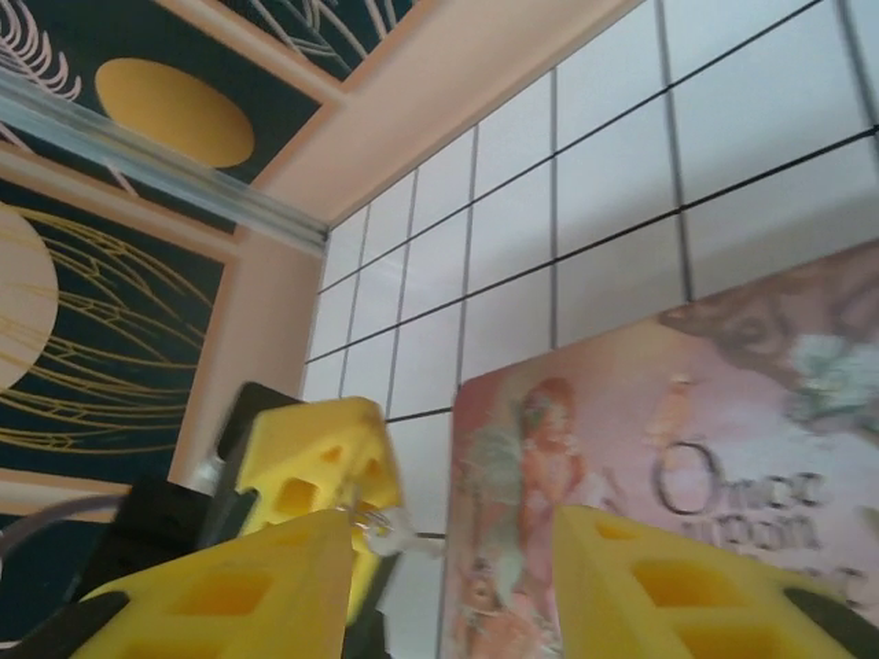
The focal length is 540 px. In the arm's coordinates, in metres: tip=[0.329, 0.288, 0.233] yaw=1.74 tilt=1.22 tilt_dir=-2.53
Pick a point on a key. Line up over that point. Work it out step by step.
Key: pixel (374, 527)
Where the gripper would land: right of the image
Error right in the image ≈ -0.056 m
Error up in the image ≈ 0.014 m
Image right, in the arm's axes = (cos(yaw), sin(yaw)) = (cos(1.74), sin(1.74)) = (-0.168, 0.986)
Image up, in the arm's axes = (-sin(yaw), cos(yaw)) = (-0.986, -0.168)
Move = error right · image right + error up · image up = -0.056 · (-0.168, 0.986) + 0.014 · (-0.986, -0.168) = (-0.004, -0.058) m
New position = tip + move = (0.329, 0.288) + (-0.004, -0.058) = (0.325, 0.230) m
Distance to move = √((-0.004)² + (-0.058)²) = 0.058 m
Lined up already (within 0.02 m)? 0.058 ≥ 0.02, so no
